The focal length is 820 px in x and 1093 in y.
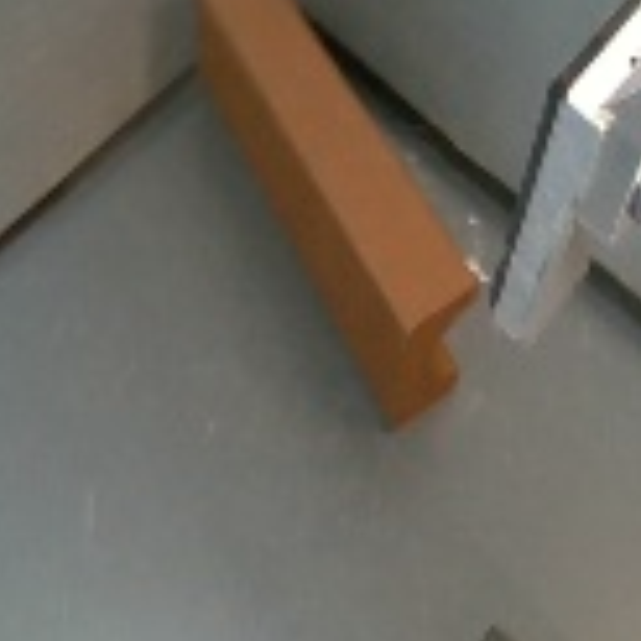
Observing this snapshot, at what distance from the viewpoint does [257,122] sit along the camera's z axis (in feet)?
0.99

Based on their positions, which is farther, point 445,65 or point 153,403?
point 445,65

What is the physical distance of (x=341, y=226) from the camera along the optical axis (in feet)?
0.86

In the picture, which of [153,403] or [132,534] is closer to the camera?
[132,534]

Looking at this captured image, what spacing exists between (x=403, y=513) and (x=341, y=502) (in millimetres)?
21

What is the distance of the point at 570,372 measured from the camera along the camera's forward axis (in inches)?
11.69

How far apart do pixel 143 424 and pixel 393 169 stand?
0.355 feet

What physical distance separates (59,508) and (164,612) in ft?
0.15

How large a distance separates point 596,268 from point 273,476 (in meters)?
0.13

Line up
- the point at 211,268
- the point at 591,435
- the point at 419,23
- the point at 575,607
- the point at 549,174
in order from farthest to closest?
the point at 419,23 > the point at 211,268 > the point at 591,435 > the point at 575,607 > the point at 549,174

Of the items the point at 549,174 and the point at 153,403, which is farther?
the point at 153,403

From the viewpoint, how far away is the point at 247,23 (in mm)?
301

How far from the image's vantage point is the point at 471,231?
0.32 metres

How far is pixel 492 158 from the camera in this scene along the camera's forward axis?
1.056 feet

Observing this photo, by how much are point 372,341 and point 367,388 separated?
0.073 feet

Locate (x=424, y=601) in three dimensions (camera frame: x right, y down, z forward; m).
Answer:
(0.032, 0.066, 0.261)

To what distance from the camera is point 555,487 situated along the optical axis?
0.28 metres

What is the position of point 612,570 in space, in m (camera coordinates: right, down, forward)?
(0.092, 0.059, 0.267)

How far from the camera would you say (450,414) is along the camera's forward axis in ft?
0.95

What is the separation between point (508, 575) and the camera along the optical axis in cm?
26.5

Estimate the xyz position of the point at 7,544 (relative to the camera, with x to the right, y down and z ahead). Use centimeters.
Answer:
(-10.2, 5.5, 26.4)

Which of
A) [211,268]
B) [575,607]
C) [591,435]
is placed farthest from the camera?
[211,268]

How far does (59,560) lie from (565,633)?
0.16 metres
